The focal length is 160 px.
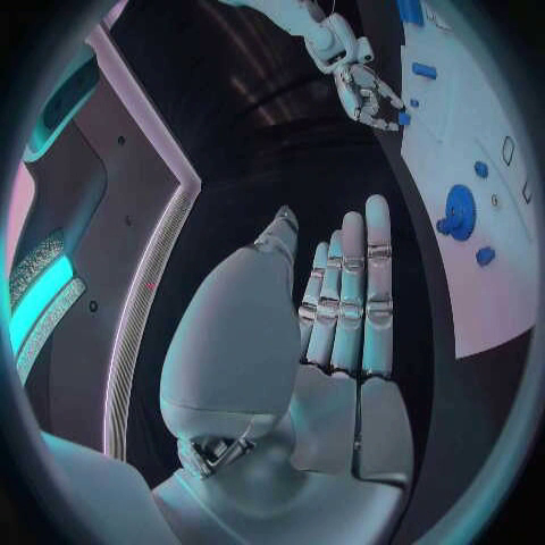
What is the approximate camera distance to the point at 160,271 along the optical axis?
1.212 metres

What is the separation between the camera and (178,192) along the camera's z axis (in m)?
1.353

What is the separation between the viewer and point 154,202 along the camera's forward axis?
1162 millimetres

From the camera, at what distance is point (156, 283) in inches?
46.25

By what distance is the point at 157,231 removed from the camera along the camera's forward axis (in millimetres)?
1185

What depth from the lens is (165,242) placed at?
1251mm

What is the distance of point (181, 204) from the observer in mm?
1375

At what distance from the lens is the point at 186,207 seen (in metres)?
1.429

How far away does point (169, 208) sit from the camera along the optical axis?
4.196 feet
